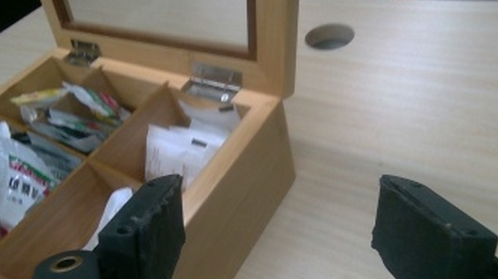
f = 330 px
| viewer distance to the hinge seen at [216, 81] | 0.20 m. |
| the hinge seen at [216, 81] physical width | 0.02 m. |
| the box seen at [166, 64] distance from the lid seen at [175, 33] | 0.02 m. |
